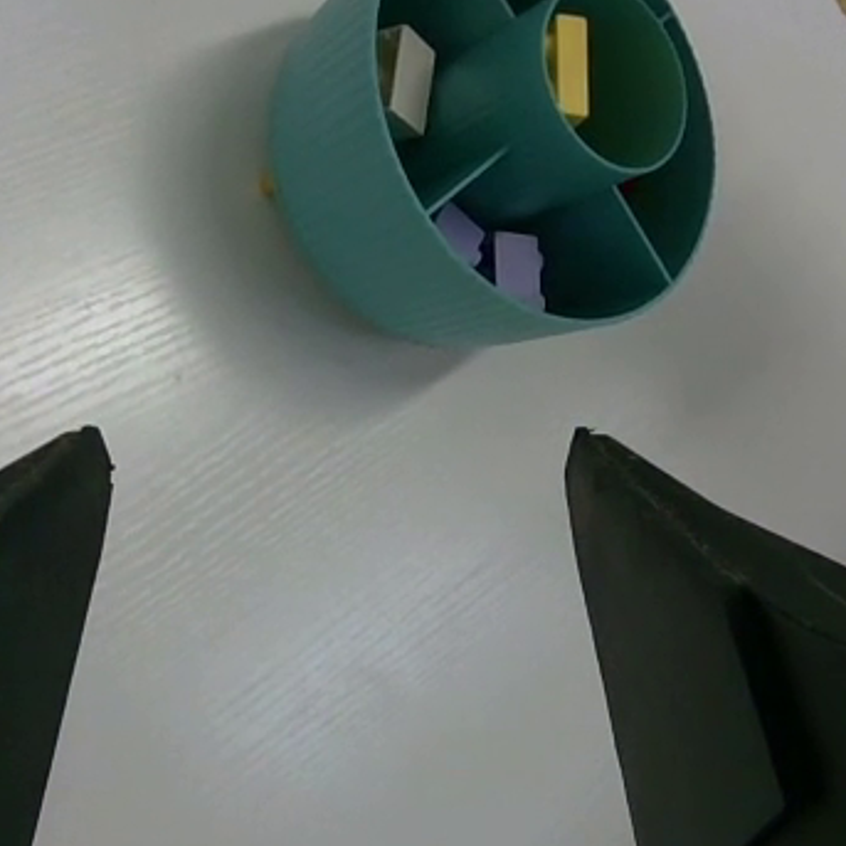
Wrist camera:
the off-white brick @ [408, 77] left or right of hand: Right.
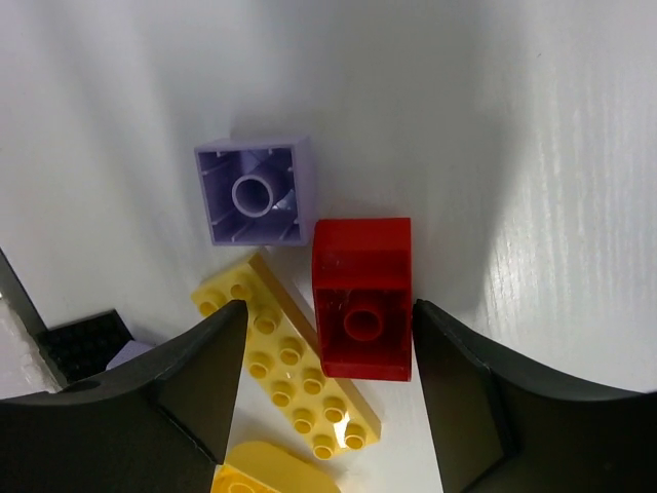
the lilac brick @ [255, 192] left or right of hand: Left.
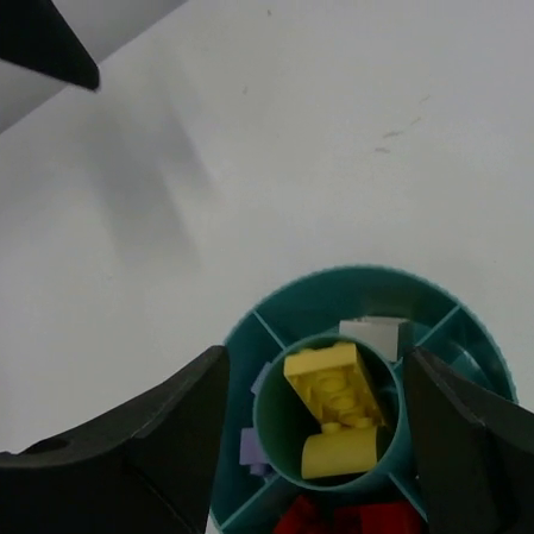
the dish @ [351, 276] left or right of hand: Right.
